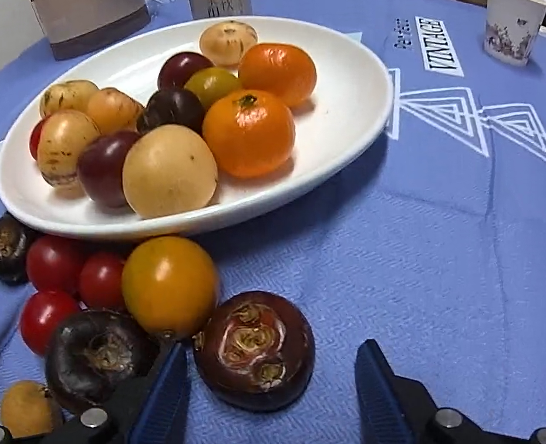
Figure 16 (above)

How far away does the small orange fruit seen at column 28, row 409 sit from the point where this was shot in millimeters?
96

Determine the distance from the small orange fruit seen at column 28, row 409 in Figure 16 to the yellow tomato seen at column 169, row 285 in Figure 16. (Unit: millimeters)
74

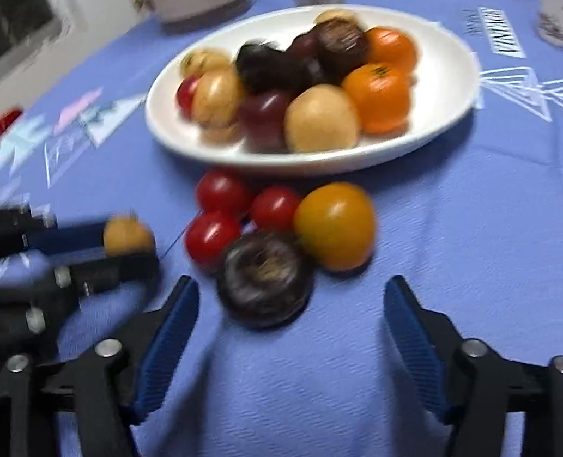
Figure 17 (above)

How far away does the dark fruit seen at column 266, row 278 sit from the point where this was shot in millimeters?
136

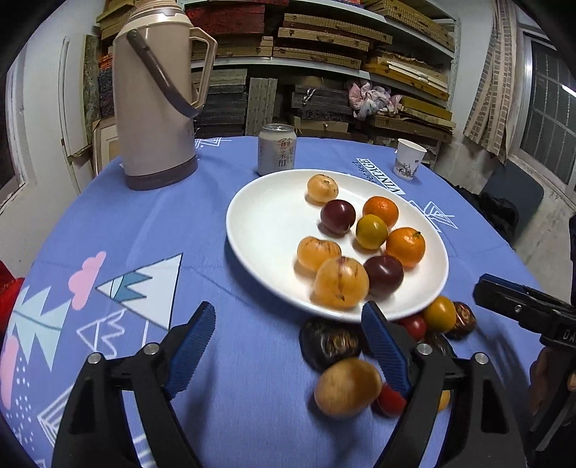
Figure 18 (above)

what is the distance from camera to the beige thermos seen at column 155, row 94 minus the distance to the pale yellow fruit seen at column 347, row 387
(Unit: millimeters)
128

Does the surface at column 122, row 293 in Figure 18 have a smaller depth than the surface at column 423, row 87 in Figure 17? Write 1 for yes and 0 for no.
1

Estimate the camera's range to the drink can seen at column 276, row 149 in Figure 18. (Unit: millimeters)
330

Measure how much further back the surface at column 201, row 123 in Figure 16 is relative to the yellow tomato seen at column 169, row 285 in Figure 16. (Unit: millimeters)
60

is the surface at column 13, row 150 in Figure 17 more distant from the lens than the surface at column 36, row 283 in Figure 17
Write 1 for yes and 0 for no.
1

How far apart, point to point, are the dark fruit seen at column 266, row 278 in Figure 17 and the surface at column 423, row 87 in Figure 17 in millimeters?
191

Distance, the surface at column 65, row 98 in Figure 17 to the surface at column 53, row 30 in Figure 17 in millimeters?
1124

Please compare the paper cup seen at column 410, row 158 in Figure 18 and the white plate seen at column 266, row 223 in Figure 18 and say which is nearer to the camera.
white plate

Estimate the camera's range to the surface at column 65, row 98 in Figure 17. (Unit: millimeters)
394

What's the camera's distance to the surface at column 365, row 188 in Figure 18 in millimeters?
324

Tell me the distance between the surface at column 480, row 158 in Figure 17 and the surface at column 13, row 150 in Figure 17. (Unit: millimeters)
515

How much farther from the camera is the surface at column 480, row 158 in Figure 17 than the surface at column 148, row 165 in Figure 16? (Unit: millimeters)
41

